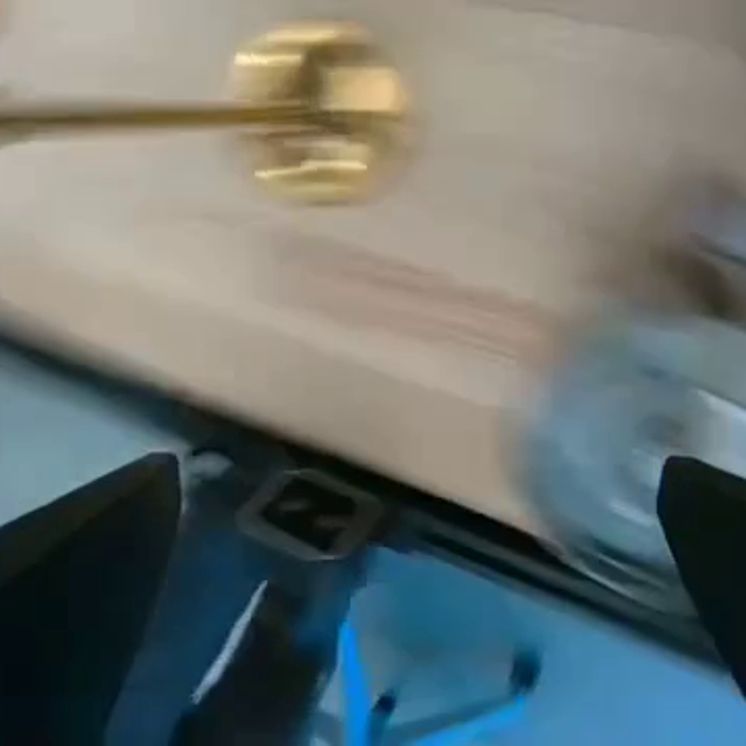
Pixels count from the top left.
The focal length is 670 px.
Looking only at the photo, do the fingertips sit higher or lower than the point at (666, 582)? higher
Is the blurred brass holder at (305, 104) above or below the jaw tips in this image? above
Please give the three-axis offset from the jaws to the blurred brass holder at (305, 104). 32 mm left / 60 mm up / 169 mm forward
